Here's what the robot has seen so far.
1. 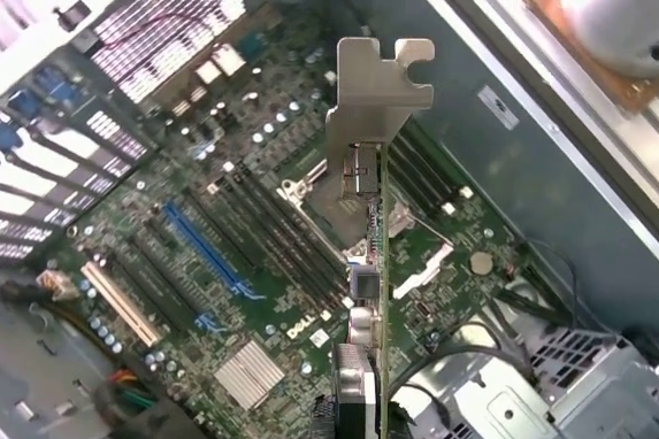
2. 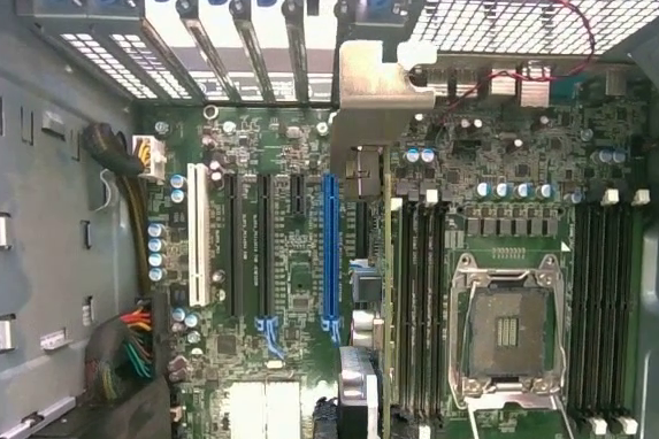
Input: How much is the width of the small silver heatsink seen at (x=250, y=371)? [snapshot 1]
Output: 4.4 cm.
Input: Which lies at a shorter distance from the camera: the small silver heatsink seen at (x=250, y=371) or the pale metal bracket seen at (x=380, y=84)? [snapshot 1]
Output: The pale metal bracket.
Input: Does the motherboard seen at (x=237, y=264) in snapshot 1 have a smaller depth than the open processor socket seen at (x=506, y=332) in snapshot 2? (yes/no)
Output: No.
